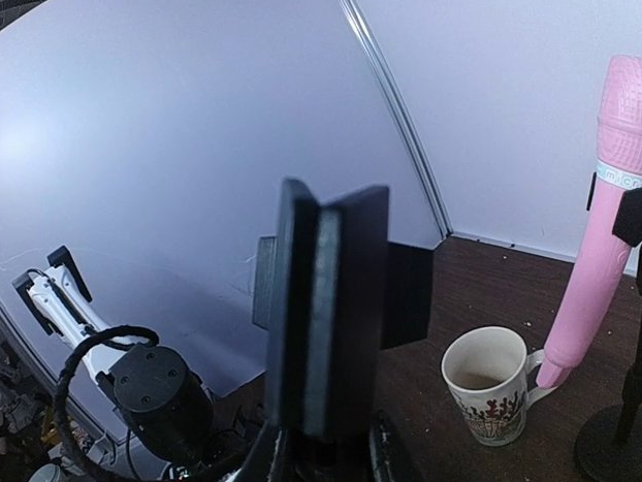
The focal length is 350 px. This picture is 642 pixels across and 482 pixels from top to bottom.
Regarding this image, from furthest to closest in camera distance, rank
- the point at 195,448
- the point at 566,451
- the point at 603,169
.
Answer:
the point at 566,451 → the point at 195,448 → the point at 603,169

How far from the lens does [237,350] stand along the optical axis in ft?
2.444

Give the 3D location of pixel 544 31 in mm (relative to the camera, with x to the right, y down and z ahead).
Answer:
(345, -324, 397)

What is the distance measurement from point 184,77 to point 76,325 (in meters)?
0.518

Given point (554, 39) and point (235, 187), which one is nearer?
point (554, 39)

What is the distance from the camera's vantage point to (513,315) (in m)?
0.524

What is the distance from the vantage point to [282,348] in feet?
0.242

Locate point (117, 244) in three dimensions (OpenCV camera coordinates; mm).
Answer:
(-402, 7, 613)

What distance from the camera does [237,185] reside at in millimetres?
695

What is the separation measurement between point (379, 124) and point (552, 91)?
42.9 cm

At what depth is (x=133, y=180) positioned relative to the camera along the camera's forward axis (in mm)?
608

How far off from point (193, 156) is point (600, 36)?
73.3 cm

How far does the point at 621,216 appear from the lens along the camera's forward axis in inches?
5.41

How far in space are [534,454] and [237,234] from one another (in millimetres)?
642

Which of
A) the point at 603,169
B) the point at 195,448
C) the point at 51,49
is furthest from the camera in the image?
the point at 51,49

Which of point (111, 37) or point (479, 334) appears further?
point (111, 37)

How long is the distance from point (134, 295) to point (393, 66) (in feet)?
2.525

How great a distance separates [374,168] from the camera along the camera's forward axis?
81.6cm

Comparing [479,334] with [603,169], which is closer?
[603,169]

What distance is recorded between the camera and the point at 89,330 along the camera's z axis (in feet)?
0.992

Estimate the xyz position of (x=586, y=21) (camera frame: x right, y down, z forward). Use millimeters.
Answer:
(377, -312, 327)

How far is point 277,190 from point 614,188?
0.646 metres

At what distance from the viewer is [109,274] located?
2.012ft
